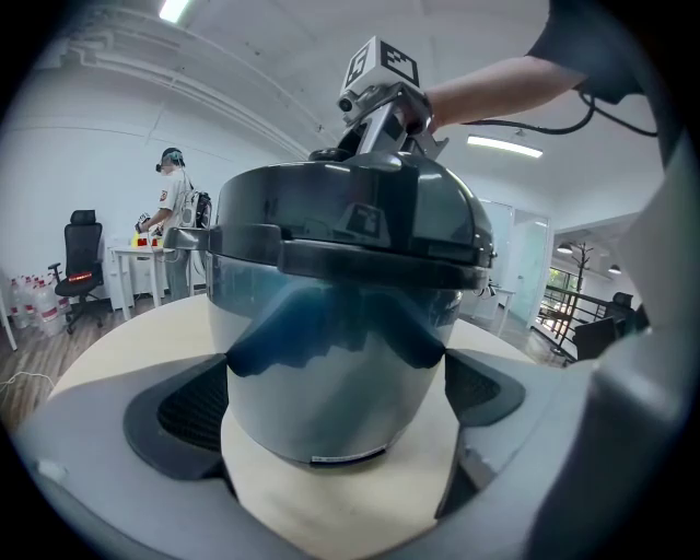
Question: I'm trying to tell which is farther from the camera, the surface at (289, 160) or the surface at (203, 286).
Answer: The surface at (289, 160).

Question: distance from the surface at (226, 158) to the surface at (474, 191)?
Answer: 4.86 m.

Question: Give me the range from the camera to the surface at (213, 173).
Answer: 1.95 m.

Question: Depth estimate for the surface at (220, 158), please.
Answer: 1.95 m.

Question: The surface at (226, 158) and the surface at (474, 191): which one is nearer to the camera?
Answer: The surface at (226, 158).

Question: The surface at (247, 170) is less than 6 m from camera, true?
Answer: Yep.

